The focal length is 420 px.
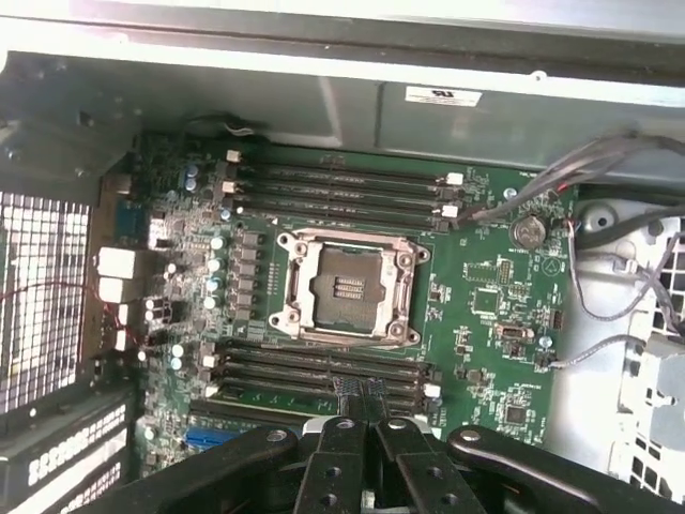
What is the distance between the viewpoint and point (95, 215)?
0.867 ft

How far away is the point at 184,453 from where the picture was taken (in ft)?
0.979

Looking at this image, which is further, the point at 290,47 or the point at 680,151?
the point at 680,151

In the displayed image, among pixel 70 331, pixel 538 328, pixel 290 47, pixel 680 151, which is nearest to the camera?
pixel 290 47

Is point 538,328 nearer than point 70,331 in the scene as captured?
No

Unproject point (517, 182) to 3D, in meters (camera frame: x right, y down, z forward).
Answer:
(0.116, -0.053, 0.277)

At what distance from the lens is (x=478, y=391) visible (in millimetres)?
283

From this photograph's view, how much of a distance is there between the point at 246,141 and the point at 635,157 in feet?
0.772

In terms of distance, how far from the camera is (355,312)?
28.4 cm

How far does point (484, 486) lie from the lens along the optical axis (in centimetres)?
9.5

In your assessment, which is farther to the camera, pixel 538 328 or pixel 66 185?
pixel 538 328

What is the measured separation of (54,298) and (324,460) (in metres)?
0.221

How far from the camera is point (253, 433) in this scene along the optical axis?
0.100 metres

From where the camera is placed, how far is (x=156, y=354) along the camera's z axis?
0.298 meters

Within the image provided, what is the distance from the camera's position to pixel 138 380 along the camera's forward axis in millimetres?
299

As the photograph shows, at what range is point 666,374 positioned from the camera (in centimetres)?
19.7

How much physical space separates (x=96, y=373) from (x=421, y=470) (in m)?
0.263

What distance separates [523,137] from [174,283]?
9.39 inches

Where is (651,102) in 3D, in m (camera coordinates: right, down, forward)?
(0.098, -0.051, 0.132)

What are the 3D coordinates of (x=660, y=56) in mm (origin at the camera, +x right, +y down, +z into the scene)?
(99, -64, 129)

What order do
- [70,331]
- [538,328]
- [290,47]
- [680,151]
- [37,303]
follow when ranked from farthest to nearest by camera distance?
[538,328], [70,331], [37,303], [680,151], [290,47]

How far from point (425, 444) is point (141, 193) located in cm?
26.3

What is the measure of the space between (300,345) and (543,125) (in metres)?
0.194
